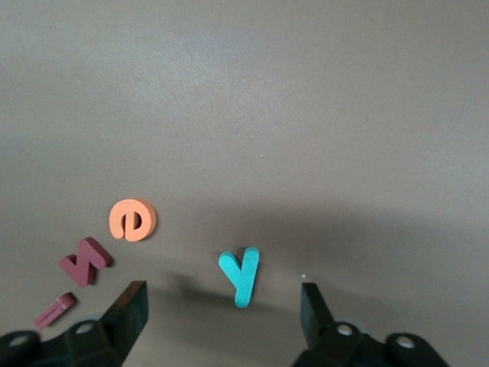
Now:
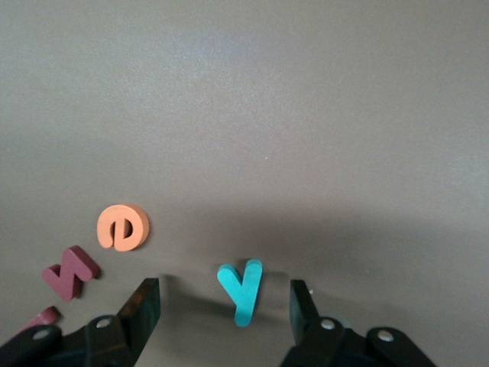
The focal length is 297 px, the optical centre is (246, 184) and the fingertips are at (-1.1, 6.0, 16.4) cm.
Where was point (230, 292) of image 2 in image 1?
[231, 277]
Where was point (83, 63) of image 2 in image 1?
[94, 70]
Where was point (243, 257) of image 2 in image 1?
[242, 245]
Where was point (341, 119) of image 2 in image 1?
[329, 119]
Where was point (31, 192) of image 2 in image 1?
[48, 189]
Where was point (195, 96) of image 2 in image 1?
[197, 100]
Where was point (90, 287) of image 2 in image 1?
[103, 275]
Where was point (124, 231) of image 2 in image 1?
[133, 223]
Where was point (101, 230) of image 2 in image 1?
[112, 222]
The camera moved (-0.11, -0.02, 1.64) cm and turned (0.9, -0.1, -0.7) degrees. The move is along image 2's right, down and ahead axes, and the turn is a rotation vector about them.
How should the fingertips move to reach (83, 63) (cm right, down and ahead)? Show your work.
Same point in image 1: (94, 70)
Lens distortion: small
Corrected for the turn = (94, 70) rotated by (-0.9, 0.1, 0.7) degrees = (97, 74)
Disparity in x = 97 - 83 = 14 px
Pixels from centre = 97 - 246 = -149 px
Depth = (focal length * move right - pixels from centre * move ahead) / disparity = (297 * (-0.11) - (-149) * 1.64) / 14 = (-32.67 - (-244.36)) / 14 = 211.69 / 14 = 15.1 cm
Right of the camera: about -8.4 cm
Down from the camera: about -6.3 cm
From the fingertips = (right, down, depth) - fingertips = (-8.4, -6.3, 15.1) - (-1.1, 6.0, 16.4) = (-7.3, -12.3, -1.3) cm
Between the fingers? no
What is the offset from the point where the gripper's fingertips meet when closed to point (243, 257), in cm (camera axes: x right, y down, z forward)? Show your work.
Same point in image 1: (242, 245)
Lens distortion: small
Corrected for the turn = (242, 245) rotated by (-0.9, 0.1, 0.7) degrees = (242, 250)
Disparity in y = 250 - 257 = -7 px, too small to triangulate
Depth: about 16.1 cm
Right of the camera = (x - centre x) * depth / focal length = (243 - 246) * 16.1 / 297 = -0.2 cm
Down from the camera = (y - centre y) * depth / focal length = (257 - 184) * 16.1 / 297 = 4.0 cm
From the fingertips = (right, down, depth) - fingertips = (-0.2, 4.0, 16.1) - (-1.1, 6.0, 16.4) = (0.9, -2.0, -0.3) cm
Between the fingers? no
